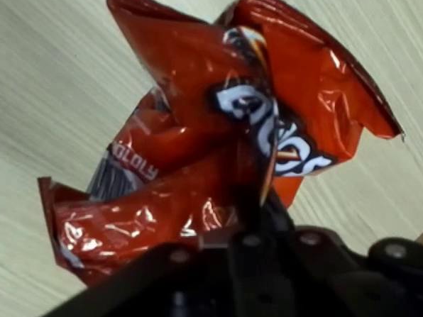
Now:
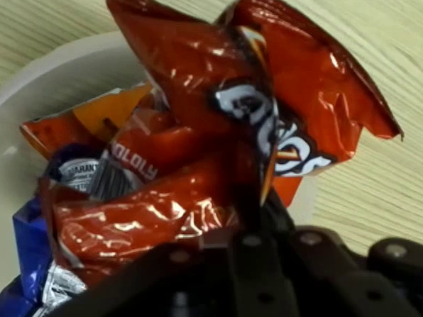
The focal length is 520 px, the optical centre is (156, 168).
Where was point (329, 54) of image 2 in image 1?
moved
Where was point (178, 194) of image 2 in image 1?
moved
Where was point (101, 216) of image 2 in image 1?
moved
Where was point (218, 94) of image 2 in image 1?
moved
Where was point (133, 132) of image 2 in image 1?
moved
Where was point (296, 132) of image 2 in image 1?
moved
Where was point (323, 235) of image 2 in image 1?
on the gripper
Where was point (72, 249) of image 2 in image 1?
moved
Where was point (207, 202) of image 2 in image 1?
moved
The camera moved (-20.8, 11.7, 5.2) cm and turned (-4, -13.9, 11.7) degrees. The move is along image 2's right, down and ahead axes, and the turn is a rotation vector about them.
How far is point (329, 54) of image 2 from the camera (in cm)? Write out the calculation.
Same point in image 1: it moved, so can't triangulate
Depth ≈ 15.0 cm
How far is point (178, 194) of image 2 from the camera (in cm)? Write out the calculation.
Same point in image 1: it moved, so can't triangulate
Depth ≈ 14.8 cm
